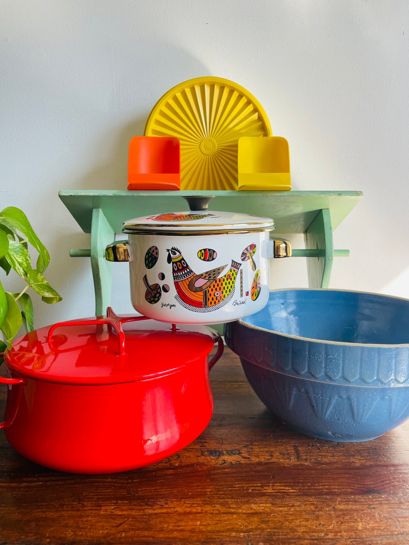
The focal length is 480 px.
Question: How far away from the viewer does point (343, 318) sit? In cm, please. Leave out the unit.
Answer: 84.0

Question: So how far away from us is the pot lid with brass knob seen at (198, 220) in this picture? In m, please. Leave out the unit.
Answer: 0.651

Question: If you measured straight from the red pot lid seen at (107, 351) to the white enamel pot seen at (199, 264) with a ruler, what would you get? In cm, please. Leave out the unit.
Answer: 16.6

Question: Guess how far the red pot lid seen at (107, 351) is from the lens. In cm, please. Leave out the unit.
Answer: 63.3

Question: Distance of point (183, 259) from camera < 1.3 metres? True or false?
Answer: true

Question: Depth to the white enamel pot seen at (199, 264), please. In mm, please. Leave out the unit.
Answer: 649

